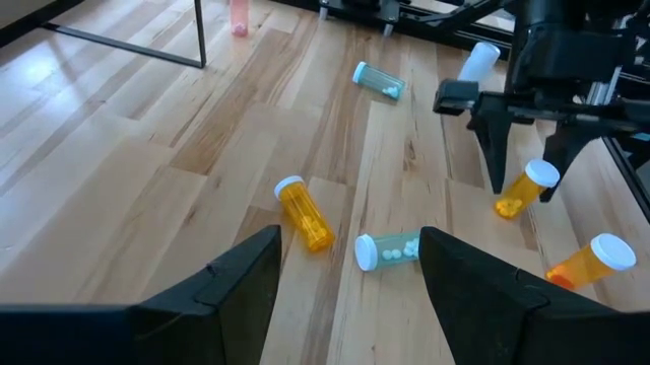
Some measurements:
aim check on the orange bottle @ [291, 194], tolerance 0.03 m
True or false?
False
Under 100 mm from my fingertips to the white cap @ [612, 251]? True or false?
False
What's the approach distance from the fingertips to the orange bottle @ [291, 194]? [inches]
About 6 in
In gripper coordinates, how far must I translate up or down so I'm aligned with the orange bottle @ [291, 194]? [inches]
Down by 2 in
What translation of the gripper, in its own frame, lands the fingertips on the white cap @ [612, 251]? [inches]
Right by 8 in, down by 3 in, forward by 4 in
